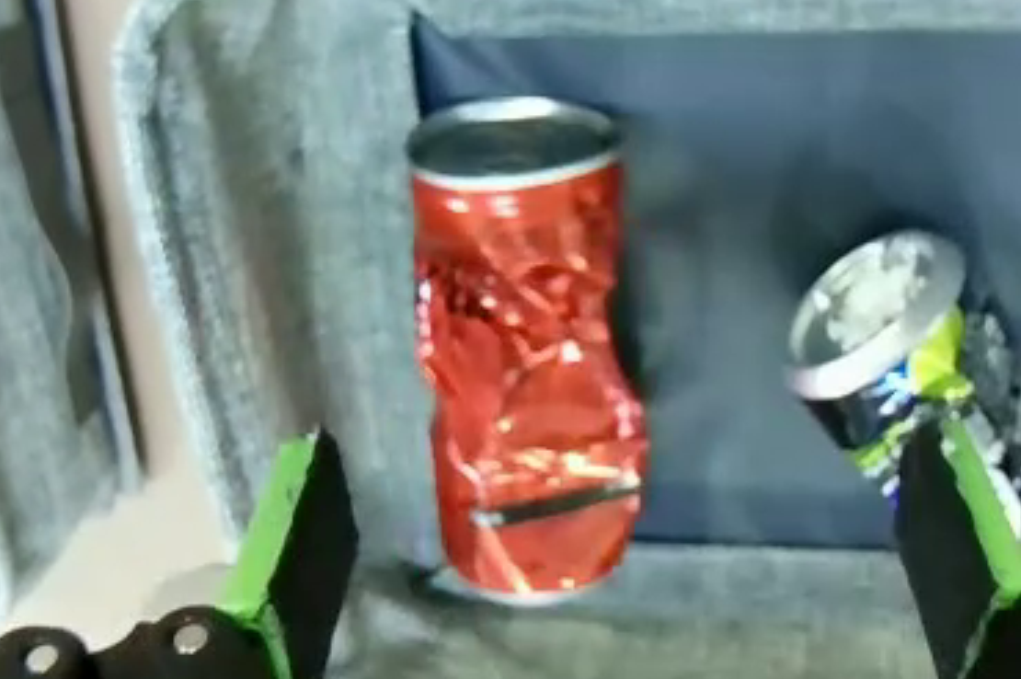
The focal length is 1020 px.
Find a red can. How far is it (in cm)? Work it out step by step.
Pixel: (536, 437)
Edges: (504, 101), (552, 596)
Size in the image = √((552 - 504)² + (596 - 101)²) = 497 px
True size ≈ 13.0 cm
Depth = focal length · true size / size in the image = 1020 · 13.0 / 497 = 26.7 cm
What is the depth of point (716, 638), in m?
0.292
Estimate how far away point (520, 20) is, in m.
0.246
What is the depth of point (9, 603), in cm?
26.6
